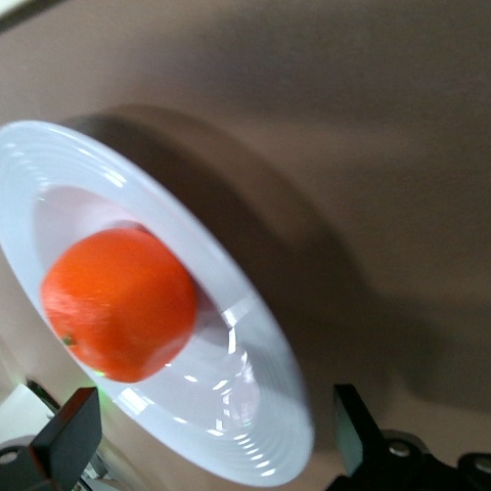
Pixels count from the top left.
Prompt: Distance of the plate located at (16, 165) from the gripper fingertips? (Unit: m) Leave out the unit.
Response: 0.138

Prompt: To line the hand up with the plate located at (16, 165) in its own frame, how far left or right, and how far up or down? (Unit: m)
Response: left: 0.094 / up: 0.095

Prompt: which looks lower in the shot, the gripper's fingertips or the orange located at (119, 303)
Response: the gripper's fingertips

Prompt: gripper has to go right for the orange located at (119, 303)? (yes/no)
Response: no

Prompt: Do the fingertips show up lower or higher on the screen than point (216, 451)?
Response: higher

